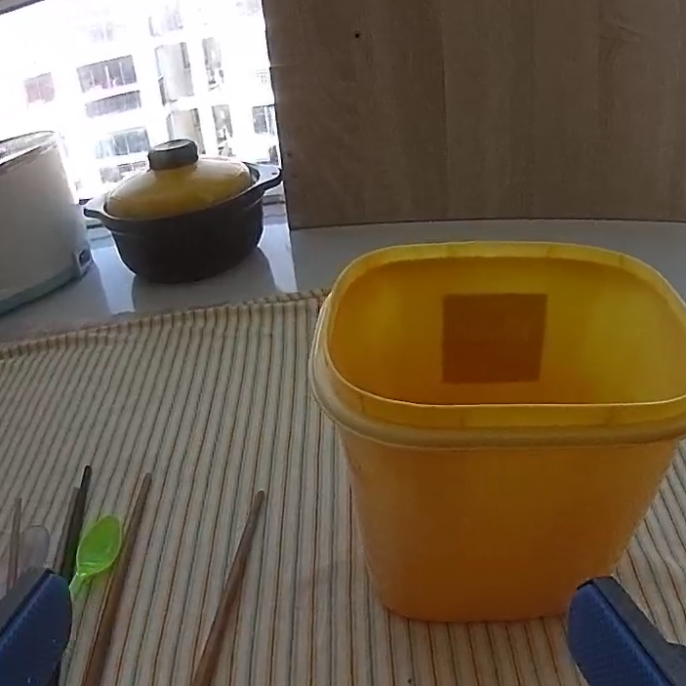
Operator: Can I get the width of the pot near <182, 219>?
A. 68 cm
B. 15 cm
C. 32 cm
Robot: B
Operator: Quick check: how far is the yellow container near <503, 342> from the chopstick near <204, 672>?
A. 21 cm
B. 15 cm
C. 29 cm
Robot: A
Operator: Estimate how far from the lens the pot near <182, 219> is.
A. 50 cm
B. 91 cm
Robot: A
Operator: Which is nearer to the camera, would you say: the green spoon or the yellow container?
A. the yellow container
B. the green spoon
Robot: A
